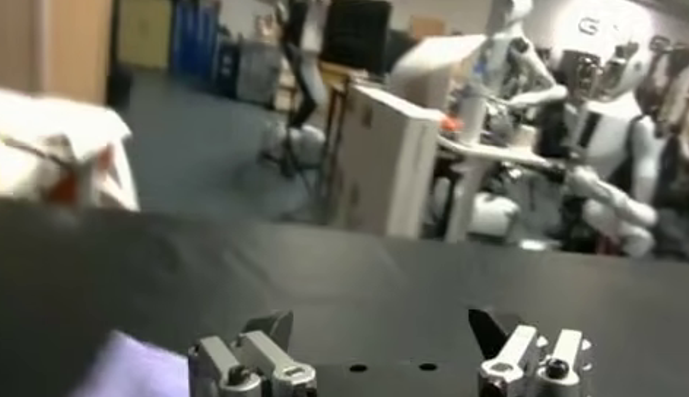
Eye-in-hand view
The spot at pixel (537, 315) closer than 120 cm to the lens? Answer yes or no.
yes

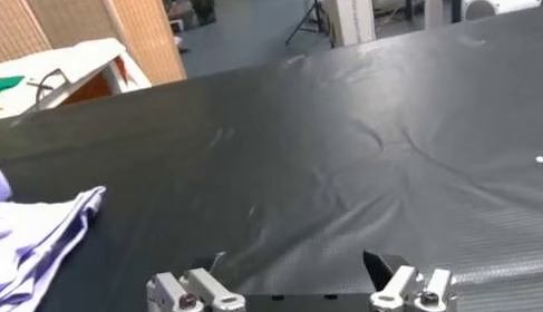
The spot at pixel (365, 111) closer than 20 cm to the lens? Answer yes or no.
no

